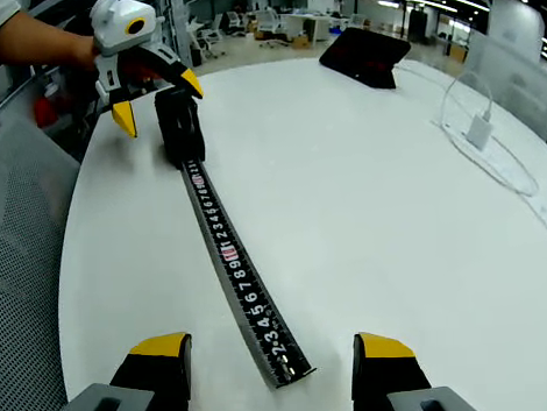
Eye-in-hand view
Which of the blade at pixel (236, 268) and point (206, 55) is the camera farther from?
point (206, 55)
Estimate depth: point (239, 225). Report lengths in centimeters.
21.1 cm
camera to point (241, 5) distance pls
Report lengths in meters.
4.213 m
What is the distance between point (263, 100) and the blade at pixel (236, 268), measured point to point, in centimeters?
30.9 cm
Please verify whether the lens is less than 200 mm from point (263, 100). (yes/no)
no
